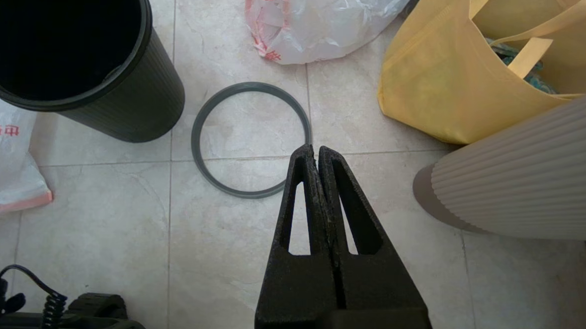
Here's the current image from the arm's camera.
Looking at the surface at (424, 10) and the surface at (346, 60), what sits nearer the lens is the surface at (424, 10).
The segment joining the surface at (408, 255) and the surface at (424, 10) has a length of 461 mm.
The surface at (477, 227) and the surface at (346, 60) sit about 443 mm from each other.
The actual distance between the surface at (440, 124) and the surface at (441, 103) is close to 40 mm.
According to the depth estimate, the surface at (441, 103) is 570 mm from the camera.
